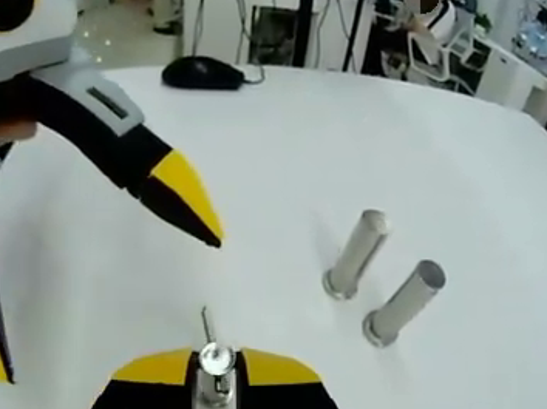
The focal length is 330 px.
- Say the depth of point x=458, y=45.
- 281.3 centimetres.
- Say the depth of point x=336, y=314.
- 20.2 centimetres.
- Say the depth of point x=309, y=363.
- 17.4 centimetres.
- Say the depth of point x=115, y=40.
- 275.1 centimetres.
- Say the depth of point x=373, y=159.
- 34.4 centimetres.
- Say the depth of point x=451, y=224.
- 29.2 centimetres.
